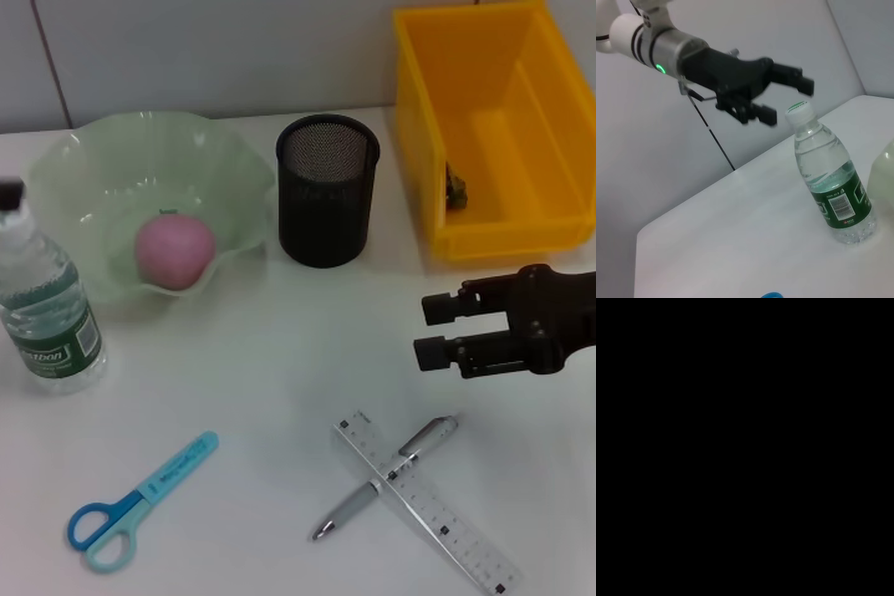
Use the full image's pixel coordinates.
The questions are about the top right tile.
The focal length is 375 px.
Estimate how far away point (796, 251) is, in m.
0.488
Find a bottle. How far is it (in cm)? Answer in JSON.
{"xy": [836, 187], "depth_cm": 41.6}
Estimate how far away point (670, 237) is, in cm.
69.9
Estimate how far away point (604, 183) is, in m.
0.783
